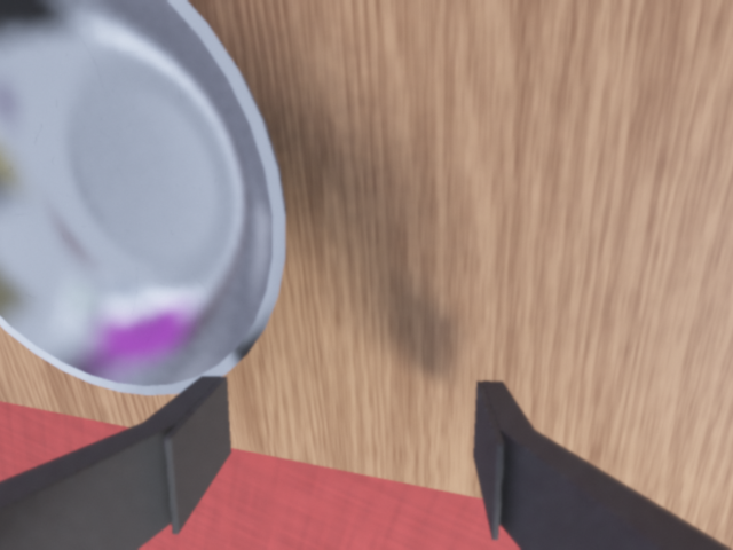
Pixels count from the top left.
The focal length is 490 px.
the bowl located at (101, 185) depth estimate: 0.148m
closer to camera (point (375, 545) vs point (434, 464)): point (434, 464)
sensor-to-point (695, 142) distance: 0.096m
